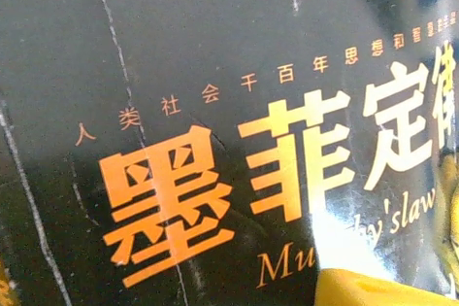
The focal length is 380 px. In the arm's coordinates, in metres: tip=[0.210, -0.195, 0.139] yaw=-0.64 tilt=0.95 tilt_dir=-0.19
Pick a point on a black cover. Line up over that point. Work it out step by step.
Black cover: pixel (190, 107)
Where the gripper would land: (186, 288)
Error right in the image: about -0.016 m
Error up in the image: about 0.044 m
Image right, in the arm's axes = (cos(yaw), sin(yaw)) = (cos(-0.64), sin(-0.64)) = (0.802, -0.597)
Image up, in the arm's axes = (-sin(yaw), cos(yaw)) = (0.597, 0.802)
Move = error right * image right + error up * image up = -0.016 * (0.802, -0.597) + 0.044 * (0.597, 0.802) = (0.013, 0.045) m
Goal = tip + move = (0.210, -0.195) + (0.013, 0.045) = (0.223, -0.150) m
Distance to move = sqrt(0.013^2 + 0.045^2) = 0.047 m
Lined up before the move (within 0.02 m)? 0.047 >= 0.02, so no
